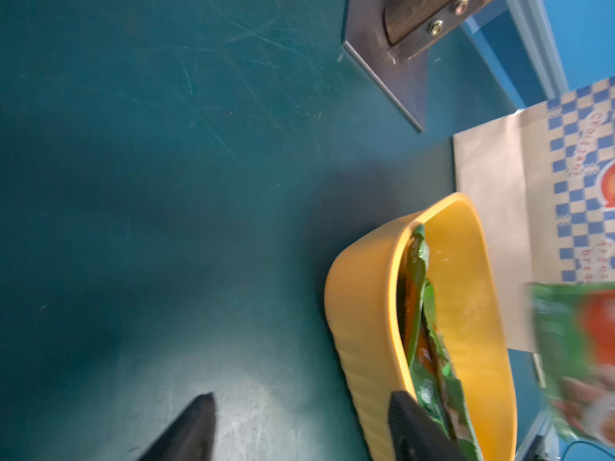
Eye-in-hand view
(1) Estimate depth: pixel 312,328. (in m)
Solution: From the lens, pixel 312,328 is about 0.173 m away.
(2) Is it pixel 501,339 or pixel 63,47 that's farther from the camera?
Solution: In terms of distance to the camera, between pixel 501,339 and pixel 63,47 the larger belongs to pixel 501,339.
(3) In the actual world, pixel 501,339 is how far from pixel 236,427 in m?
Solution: The distance separating pixel 501,339 and pixel 236,427 is roughly 0.235 m.
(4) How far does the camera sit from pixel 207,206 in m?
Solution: Seen from the camera, pixel 207,206 lies at a depth of 0.137 m.
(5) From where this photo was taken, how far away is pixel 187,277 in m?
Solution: In camera coordinates, pixel 187,277 has a depth of 0.127 m.
